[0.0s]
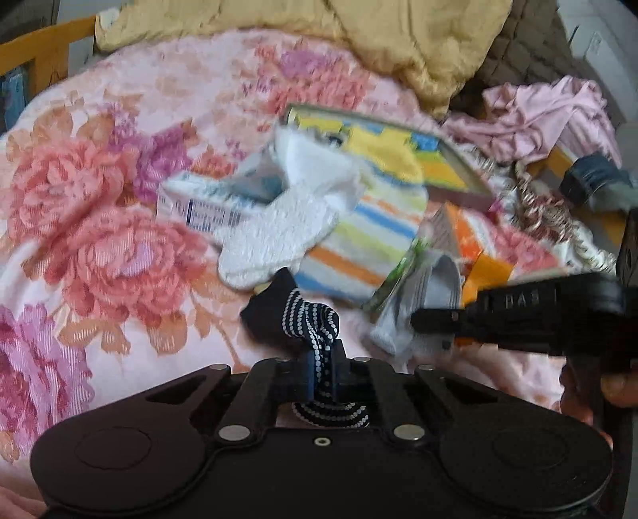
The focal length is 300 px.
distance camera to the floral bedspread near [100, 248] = 19 centimetres
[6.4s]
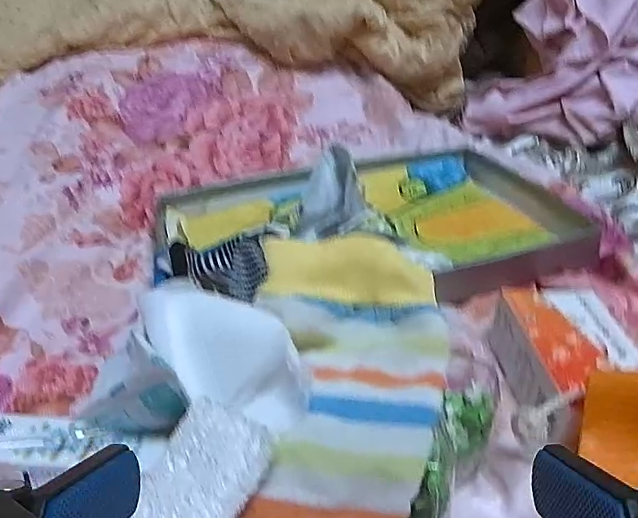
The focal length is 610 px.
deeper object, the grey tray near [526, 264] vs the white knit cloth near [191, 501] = the grey tray
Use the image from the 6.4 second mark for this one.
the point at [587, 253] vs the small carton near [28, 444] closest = the small carton near [28, 444]
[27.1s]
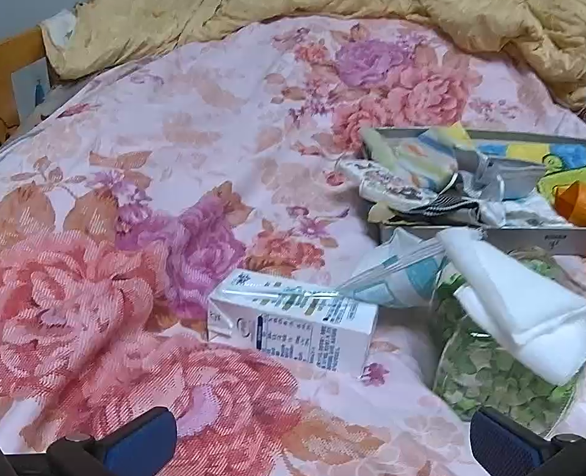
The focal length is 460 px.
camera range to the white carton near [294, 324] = 29 centimetres
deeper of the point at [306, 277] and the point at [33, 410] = the point at [306, 277]
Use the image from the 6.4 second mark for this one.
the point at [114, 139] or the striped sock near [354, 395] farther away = the point at [114, 139]
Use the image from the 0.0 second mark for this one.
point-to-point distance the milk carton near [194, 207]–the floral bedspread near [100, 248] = 10 centimetres
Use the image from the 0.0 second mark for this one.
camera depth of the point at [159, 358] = 16 centimetres
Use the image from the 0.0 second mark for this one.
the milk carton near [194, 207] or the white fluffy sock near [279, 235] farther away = the milk carton
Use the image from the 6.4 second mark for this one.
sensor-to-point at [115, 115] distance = 72 centimetres
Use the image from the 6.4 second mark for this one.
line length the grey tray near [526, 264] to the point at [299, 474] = 30 centimetres
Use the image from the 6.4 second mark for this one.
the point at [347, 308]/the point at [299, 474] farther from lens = the point at [347, 308]
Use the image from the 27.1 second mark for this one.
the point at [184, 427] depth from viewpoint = 24 centimetres
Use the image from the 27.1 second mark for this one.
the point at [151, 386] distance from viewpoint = 25 centimetres
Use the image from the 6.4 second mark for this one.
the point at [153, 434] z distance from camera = 29 centimetres
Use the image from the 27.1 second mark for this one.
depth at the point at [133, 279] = 29 centimetres
